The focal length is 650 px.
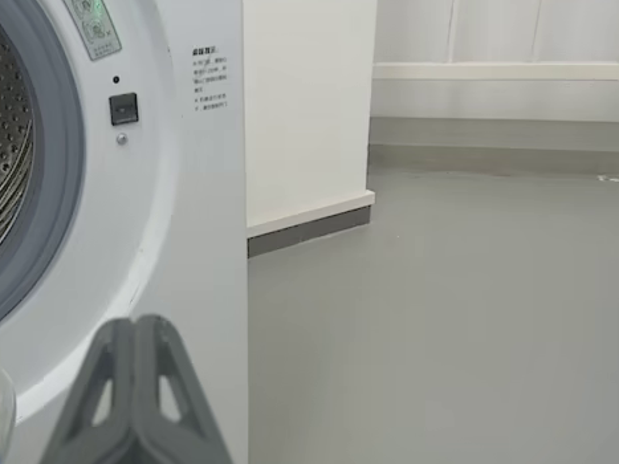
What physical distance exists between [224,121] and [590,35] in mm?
1593

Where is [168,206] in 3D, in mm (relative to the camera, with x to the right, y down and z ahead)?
(-113, -22, 516)

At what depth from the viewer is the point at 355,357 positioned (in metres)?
1.035

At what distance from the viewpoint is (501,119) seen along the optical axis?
2009 mm

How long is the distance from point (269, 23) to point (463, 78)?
91.9 centimetres

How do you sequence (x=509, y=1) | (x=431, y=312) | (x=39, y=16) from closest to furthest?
(x=39, y=16)
(x=431, y=312)
(x=509, y=1)

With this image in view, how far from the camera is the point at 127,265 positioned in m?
0.524

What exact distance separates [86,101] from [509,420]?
0.712 m

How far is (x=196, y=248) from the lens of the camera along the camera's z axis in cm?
54.1

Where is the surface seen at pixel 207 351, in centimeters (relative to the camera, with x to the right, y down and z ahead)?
(-9.3, 11.0, 58.6)

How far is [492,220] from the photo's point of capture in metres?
1.535

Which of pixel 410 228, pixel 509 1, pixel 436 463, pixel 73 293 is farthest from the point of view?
pixel 509 1

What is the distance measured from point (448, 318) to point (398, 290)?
0.379 feet

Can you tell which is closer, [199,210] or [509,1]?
[199,210]

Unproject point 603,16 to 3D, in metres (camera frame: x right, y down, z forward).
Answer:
(0.713, -0.530, 1.828)

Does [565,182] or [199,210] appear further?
[565,182]

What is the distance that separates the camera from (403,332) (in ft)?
3.626

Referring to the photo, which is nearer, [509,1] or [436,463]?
[436,463]

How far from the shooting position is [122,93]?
47.8cm

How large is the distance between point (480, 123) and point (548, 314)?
0.930 m

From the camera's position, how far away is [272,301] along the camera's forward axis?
3.879 feet

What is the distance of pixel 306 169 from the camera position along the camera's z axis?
1351 millimetres

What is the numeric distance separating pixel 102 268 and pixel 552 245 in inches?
43.69
